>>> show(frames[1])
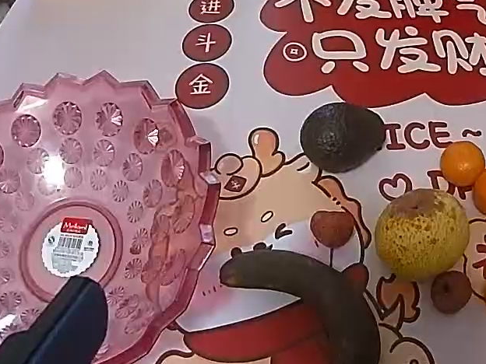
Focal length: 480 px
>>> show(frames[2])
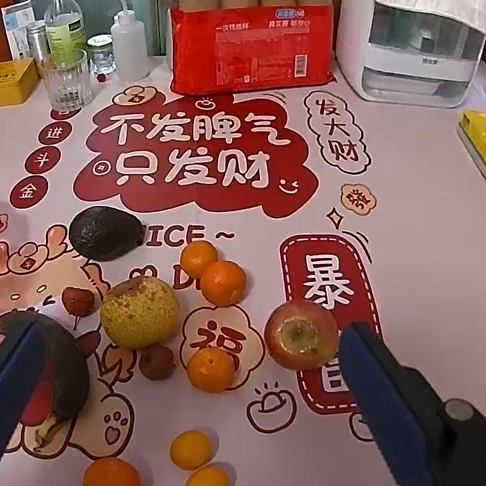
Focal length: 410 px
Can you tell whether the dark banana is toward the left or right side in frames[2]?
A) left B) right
A
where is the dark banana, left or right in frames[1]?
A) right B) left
A
